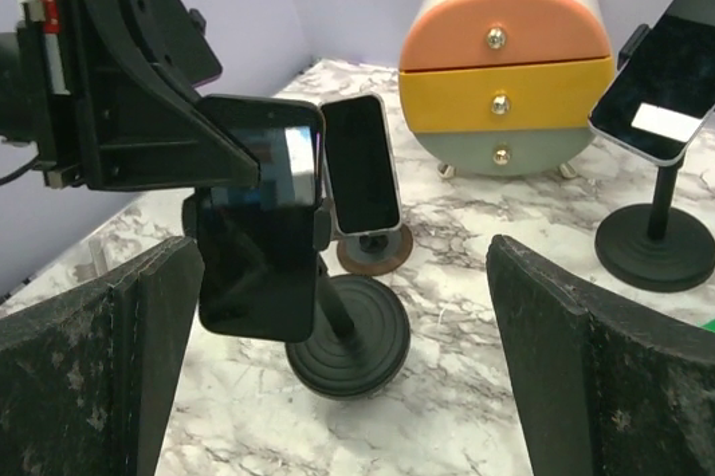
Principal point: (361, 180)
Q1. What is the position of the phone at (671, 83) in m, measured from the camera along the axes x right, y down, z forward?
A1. (0.233, -0.073, 0.391)

